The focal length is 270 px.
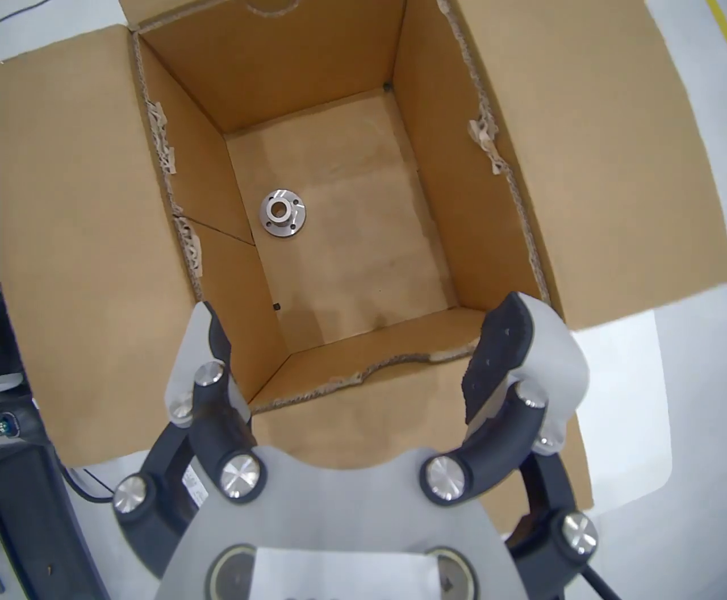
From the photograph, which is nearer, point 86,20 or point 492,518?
point 492,518

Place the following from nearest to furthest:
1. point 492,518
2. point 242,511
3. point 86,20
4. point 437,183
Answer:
point 242,511 → point 492,518 → point 437,183 → point 86,20

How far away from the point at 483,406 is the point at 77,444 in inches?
9.71

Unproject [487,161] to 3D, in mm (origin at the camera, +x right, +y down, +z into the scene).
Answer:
(103, -97, 193)

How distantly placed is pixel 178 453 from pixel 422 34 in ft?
1.05

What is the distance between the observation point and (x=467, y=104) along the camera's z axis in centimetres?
19.3

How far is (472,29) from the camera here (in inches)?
6.51

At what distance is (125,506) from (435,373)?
0.16 meters

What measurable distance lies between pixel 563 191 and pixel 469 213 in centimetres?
8.5

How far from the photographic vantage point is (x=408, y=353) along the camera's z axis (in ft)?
0.68

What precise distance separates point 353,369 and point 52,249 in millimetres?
219

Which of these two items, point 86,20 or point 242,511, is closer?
point 242,511

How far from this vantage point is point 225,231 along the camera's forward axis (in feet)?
0.85

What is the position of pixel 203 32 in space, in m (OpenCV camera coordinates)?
(-0.113, -0.209, 0.203)

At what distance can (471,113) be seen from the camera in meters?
0.19

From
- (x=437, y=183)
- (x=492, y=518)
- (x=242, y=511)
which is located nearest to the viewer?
(x=242, y=511)

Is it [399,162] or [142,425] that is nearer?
[142,425]

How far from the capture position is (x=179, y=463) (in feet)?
0.25

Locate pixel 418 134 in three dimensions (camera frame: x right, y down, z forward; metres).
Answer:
(0.080, -0.177, 0.295)

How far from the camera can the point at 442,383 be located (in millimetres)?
177

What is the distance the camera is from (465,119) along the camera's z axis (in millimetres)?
202

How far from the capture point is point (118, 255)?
176 mm

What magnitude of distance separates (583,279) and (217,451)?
0.22m
